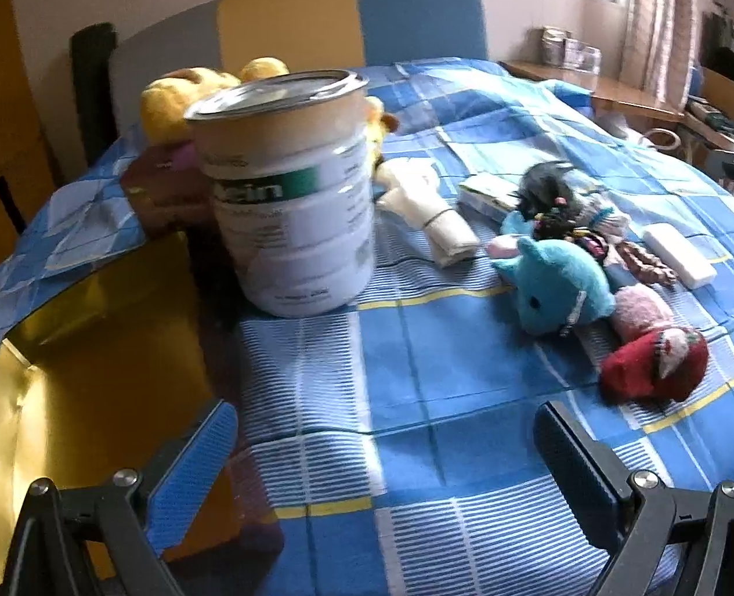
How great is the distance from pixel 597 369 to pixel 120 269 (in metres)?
0.420

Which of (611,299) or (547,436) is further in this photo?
(611,299)

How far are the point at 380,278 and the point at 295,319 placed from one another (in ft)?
0.266

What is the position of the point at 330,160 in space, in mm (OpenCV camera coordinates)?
(-23, -83, 204)

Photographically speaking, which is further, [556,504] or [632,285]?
[632,285]

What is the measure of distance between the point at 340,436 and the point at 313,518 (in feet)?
0.172

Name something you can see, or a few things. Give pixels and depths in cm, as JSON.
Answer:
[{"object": "blue checked bedspread", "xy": [445, 385], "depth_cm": 22.6}, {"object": "teal plush", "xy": [559, 291], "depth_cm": 20.9}, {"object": "open gold-lined box", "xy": [92, 385], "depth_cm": 24.0}, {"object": "rolled white cloth", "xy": [439, 221], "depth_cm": 30.0}, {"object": "large white tin", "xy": [288, 193], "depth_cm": 20.5}]

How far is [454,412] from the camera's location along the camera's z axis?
0.211m

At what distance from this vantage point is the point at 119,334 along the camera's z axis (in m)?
0.275

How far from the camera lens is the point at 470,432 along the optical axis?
19.9 centimetres

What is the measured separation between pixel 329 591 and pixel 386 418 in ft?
0.368

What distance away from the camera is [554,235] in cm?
27.5

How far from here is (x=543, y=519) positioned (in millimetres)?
149

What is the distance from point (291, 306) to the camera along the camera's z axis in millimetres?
271

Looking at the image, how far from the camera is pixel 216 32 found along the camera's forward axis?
2.286ft

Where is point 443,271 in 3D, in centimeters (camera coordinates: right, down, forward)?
(6.6, -2.3, 30.6)

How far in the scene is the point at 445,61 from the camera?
2.502 feet

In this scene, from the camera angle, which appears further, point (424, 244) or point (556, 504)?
point (424, 244)
